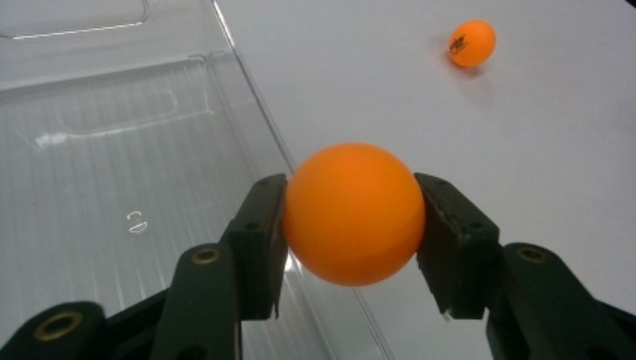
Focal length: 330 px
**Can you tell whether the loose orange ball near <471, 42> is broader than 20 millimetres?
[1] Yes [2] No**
[1] Yes

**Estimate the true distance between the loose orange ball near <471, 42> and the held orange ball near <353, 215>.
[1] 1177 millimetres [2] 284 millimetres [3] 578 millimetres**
[2] 284 millimetres

